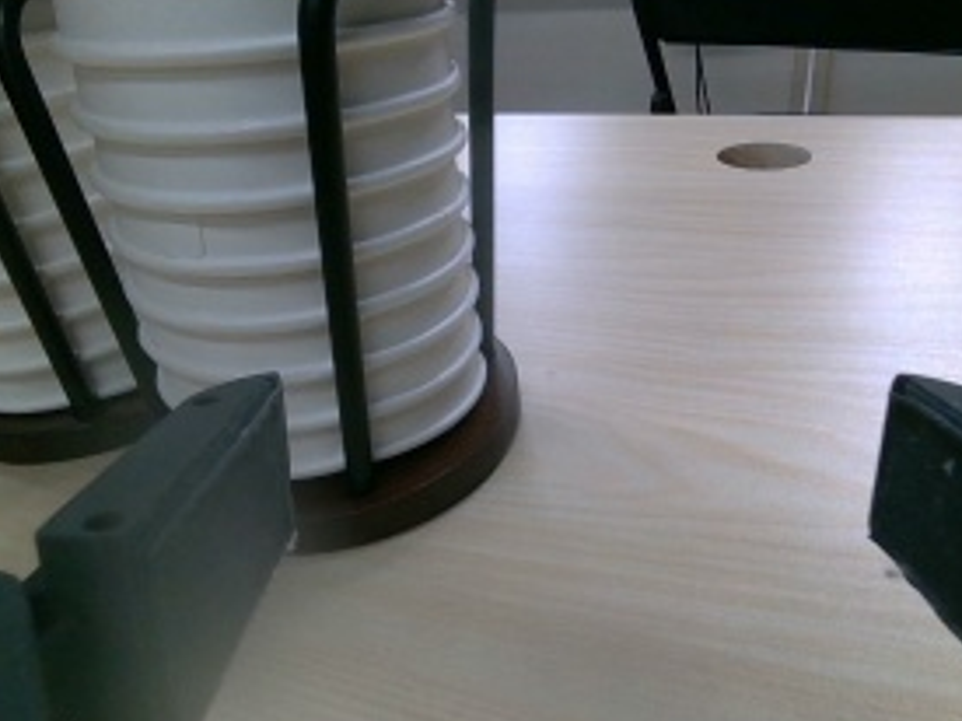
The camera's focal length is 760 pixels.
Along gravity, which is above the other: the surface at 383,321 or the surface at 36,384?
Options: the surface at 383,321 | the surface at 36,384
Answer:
the surface at 383,321
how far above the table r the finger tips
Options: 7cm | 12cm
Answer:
7cm
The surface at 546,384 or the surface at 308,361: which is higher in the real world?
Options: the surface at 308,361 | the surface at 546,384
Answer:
the surface at 308,361
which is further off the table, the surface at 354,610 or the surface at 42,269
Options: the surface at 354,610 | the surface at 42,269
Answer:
the surface at 42,269
